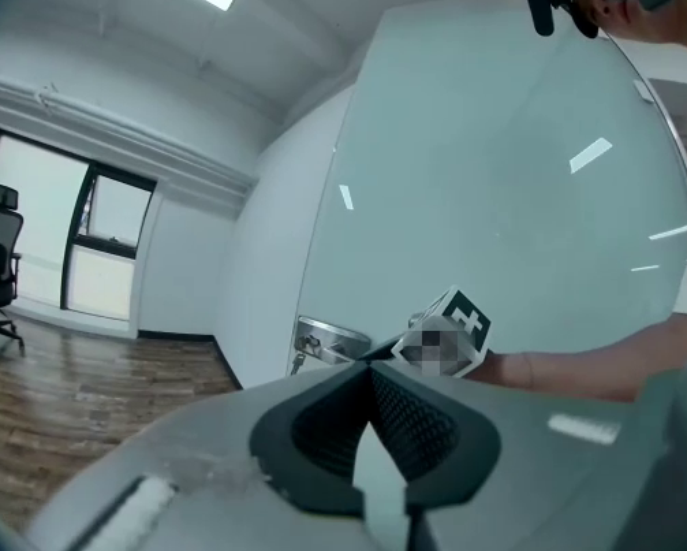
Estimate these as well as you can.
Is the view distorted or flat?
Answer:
Distorted, like a fisheye lens
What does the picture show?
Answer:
A dark gripper is in front of a hand holding a cube with a black-and-white marker, in a room with a glass door, a wooden floor and an office chair.
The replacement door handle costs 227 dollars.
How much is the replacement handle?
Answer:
The replacement handle costs 227 dollars.
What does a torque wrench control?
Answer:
How tightly a fastener is turned
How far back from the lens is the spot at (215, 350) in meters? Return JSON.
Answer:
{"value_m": 1.97}
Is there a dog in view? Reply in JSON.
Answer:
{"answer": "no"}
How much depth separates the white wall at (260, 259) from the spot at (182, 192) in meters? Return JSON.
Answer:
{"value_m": 0.26}
